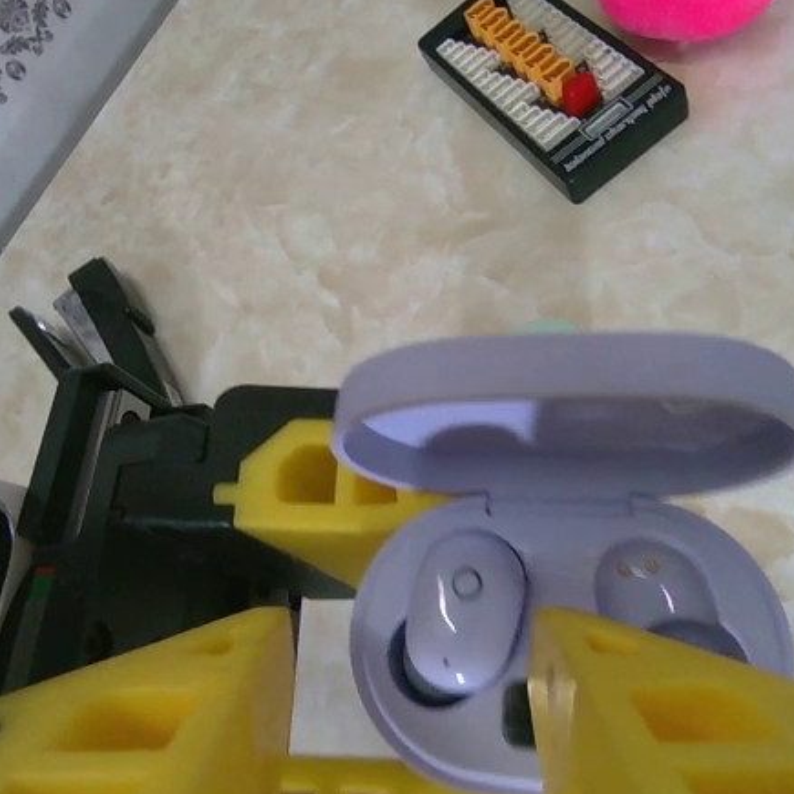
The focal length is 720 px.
To line the gripper up with the lilac bud, it should move 0.007 meters right and 0.001 meters up.
The sideways correction needed to align the end effector with the open case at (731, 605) is 0.042 meters right.
